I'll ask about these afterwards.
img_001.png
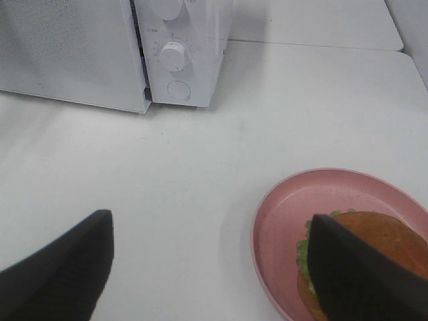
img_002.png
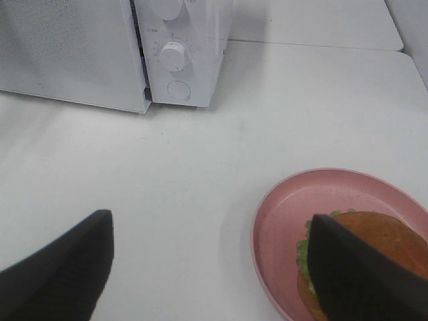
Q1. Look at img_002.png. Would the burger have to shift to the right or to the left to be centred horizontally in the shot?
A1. Left

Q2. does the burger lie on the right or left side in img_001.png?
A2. Right

